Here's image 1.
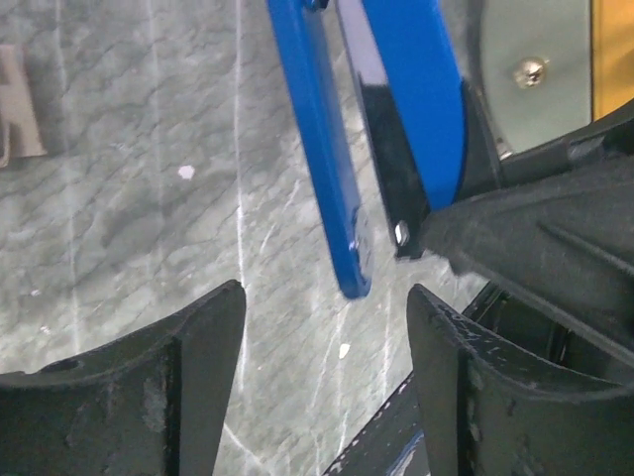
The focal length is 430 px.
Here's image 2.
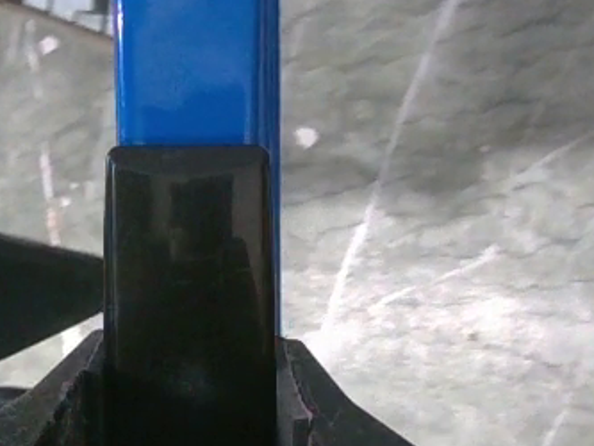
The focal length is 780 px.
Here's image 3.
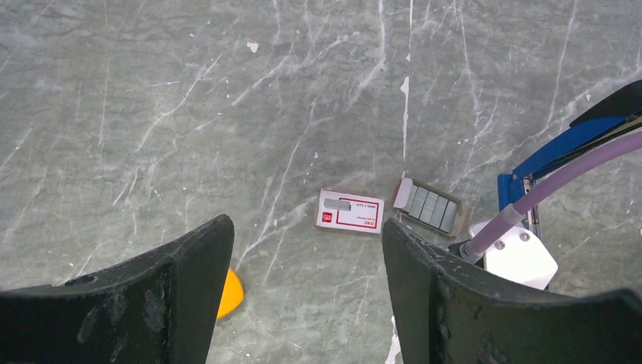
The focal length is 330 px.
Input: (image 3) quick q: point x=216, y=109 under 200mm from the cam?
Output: No.
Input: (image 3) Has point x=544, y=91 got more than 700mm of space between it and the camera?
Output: No.
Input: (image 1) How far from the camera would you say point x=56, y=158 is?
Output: 164mm.
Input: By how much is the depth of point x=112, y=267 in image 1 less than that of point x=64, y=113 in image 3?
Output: 128mm.
